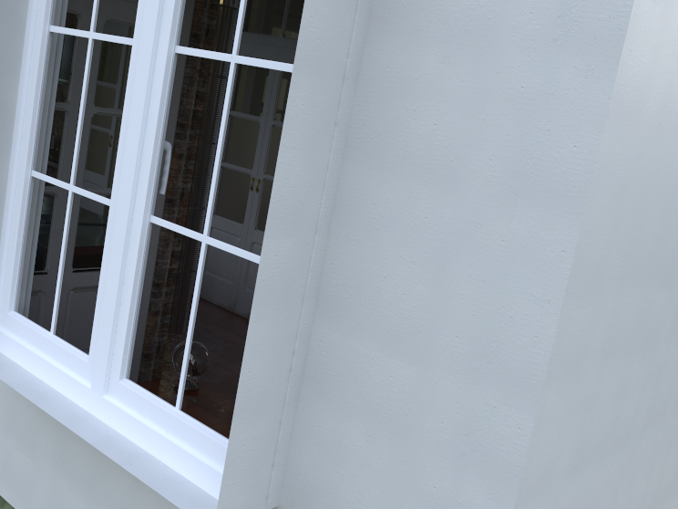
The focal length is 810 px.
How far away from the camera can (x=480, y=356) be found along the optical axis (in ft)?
6.52

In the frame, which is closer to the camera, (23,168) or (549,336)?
(549,336)

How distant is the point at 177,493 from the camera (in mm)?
2388

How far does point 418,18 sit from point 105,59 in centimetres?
255

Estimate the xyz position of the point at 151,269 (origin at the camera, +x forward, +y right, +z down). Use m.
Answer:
(4.72, -1.10, 0.09)

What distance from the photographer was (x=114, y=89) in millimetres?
4226

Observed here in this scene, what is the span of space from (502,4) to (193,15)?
9.64 feet

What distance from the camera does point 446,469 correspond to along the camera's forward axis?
6.76ft

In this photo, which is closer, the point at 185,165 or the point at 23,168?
the point at 23,168

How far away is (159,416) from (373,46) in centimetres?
133

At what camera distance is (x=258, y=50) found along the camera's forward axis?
6367 mm

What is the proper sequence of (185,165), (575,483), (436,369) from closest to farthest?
(436,369)
(575,483)
(185,165)

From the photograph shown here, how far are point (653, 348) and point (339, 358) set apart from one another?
3.28 ft

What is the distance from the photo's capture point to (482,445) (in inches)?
78.5

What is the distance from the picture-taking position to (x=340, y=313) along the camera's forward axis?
225cm

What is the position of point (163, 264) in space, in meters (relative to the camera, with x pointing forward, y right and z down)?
(4.77, -1.04, 0.06)

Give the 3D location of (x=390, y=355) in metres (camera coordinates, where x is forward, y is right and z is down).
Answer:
(2.15, 0.14, 0.27)

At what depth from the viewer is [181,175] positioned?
4.69 m

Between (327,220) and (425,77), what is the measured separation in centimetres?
48

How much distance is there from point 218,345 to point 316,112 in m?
3.94

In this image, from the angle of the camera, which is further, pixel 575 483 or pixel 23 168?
pixel 23 168

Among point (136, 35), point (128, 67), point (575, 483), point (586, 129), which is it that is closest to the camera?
point (586, 129)

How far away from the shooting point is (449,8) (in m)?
2.00
